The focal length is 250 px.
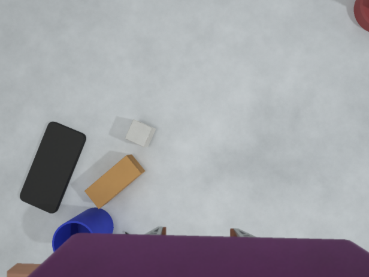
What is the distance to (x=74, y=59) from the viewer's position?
1.559 feet

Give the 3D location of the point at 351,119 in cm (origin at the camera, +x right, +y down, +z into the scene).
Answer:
(29.6, -3.4, 44.4)

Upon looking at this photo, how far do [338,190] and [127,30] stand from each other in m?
0.481

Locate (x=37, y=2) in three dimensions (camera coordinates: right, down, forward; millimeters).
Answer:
(-285, -263, 481)

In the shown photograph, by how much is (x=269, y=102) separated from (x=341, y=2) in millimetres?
220

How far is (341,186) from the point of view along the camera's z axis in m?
0.443

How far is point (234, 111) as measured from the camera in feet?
1.495

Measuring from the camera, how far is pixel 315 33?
17.70 inches

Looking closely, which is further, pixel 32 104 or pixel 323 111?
pixel 32 104

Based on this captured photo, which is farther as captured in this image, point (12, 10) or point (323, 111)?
point (12, 10)

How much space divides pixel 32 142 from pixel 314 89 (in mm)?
534

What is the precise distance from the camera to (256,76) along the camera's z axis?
454 millimetres

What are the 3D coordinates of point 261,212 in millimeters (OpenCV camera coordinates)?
(138, 133, 450)

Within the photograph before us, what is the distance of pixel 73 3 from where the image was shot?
18.78 inches

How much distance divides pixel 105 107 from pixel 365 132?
1.545 feet

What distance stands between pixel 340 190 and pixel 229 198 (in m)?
0.194

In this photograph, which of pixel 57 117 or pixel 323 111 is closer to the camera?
pixel 323 111

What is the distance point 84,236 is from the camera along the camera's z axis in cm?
7.4

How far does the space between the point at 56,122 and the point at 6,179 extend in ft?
0.488

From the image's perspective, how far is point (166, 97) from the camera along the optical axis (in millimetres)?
464

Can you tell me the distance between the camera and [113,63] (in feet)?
1.544
